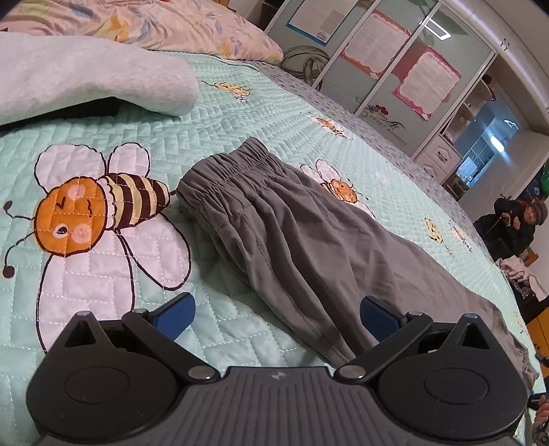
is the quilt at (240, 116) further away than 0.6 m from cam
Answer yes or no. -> no
